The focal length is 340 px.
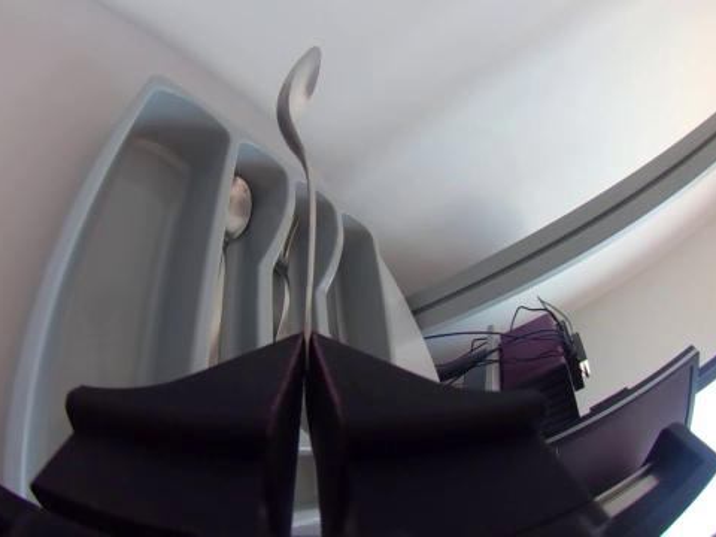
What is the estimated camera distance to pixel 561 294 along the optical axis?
124.9 cm

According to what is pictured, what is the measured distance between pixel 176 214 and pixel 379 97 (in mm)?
364

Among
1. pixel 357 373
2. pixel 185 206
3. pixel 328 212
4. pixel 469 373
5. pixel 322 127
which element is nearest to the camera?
pixel 357 373

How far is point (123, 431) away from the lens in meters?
0.035

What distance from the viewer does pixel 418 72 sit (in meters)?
0.435

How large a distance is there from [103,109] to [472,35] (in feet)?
1.556

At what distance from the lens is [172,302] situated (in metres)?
0.183

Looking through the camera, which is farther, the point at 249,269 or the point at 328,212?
the point at 328,212

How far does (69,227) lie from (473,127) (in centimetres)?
58.5

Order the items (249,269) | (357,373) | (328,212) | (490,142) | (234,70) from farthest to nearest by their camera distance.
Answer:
1. (490,142)
2. (234,70)
3. (328,212)
4. (249,269)
5. (357,373)

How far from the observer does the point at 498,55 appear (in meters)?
0.419

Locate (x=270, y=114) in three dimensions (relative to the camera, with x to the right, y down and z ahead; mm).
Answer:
(-123, -225, 446)

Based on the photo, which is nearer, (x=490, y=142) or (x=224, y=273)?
(x=224, y=273)

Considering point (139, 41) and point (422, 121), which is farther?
point (422, 121)

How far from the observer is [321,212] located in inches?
13.15

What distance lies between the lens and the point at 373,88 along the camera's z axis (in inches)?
17.76

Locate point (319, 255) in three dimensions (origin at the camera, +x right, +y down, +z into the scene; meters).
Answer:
(-0.036, -0.012, 0.319)

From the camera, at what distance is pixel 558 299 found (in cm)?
128.3

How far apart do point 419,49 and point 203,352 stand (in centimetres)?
46.3

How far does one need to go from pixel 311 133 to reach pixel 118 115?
0.323 metres

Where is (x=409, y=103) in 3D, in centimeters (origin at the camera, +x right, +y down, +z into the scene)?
(8.6, -25.3, 48.0)

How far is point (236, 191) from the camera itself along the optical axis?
26.4 cm

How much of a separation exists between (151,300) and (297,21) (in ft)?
1.234
